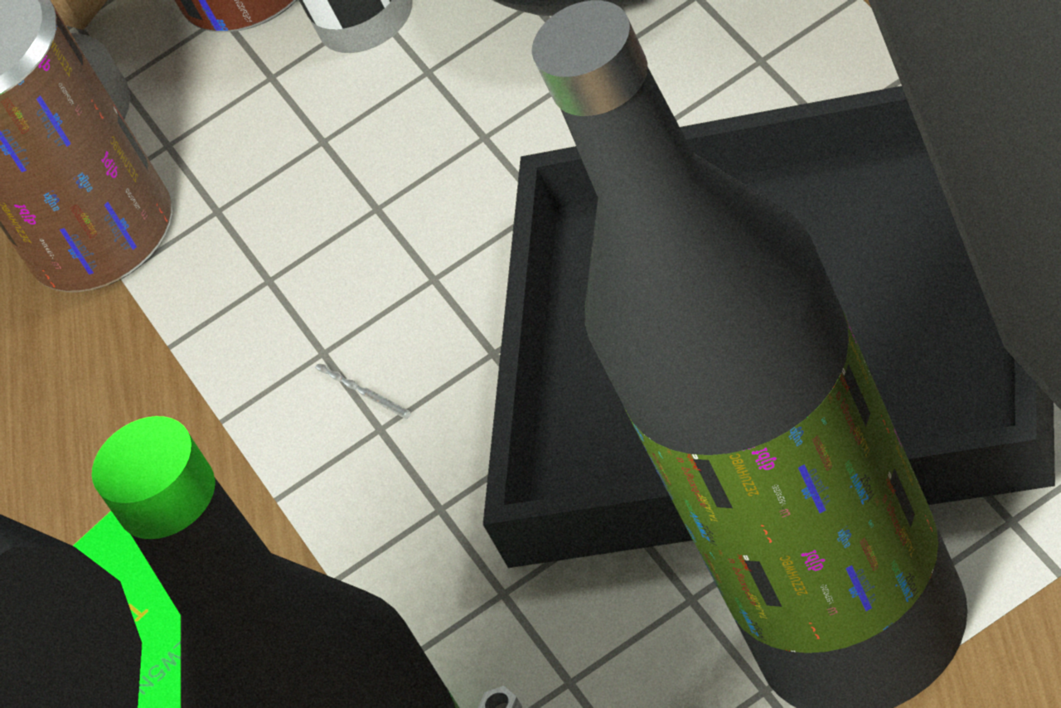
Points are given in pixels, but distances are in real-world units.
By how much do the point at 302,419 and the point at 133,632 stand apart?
0.510 m

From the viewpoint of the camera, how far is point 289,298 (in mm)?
1505

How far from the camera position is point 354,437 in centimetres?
144.5

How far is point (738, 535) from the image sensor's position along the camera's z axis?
1210 mm

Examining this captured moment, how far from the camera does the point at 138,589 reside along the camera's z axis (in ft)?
4.654

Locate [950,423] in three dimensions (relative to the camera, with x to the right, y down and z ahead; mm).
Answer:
(150, 25, 1345)

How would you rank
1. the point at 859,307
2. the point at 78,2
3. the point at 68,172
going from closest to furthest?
the point at 859,307, the point at 68,172, the point at 78,2

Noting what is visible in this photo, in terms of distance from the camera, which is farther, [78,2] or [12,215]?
[78,2]

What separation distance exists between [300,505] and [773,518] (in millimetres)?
285

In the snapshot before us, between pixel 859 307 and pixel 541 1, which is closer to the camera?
pixel 859 307

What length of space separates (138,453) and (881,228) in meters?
0.448

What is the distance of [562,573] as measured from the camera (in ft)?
4.484

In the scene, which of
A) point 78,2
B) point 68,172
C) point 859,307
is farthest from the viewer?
point 78,2

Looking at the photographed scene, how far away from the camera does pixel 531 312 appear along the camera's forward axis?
142.8cm

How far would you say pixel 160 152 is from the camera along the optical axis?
158.8 centimetres

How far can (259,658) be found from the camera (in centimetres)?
108.2

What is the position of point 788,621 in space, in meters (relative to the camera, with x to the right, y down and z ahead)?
(0.085, 0.088, 1.243)

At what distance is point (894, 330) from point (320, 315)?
244 mm

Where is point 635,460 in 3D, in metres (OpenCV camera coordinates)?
(0.039, 0.039, 1.385)

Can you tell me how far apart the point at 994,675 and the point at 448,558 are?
0.731 feet

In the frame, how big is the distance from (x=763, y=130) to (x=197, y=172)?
0.264m

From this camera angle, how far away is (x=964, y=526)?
1.318 m

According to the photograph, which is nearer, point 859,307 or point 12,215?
point 859,307
